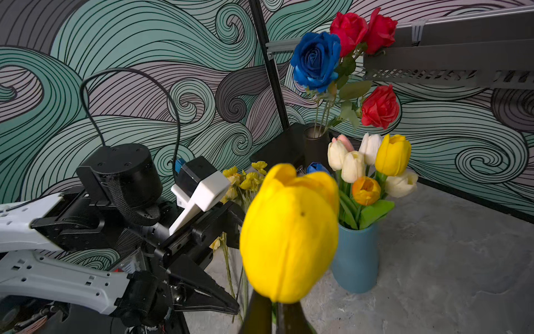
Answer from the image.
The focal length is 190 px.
To carry the yellow tulip near column 282, row 279 over to the yellow bloom near column 366, row 188, should the arm head toward the left side of the frame?
Answer: no
Would the yellow tulip near column 282, row 279 need a longer hook than the blue vase near column 355, row 263 to pull it in to the camera?
Answer: no
Told to pick the object farther left in the photo, which should the robot choose: the yellow tulip near column 282, row 279 or the yellow bloom near column 366, row 188?
Answer: the yellow tulip
Would tapping the white tulip near column 353, row 171 from the right move it closer to the middle of the image?
Answer: yes
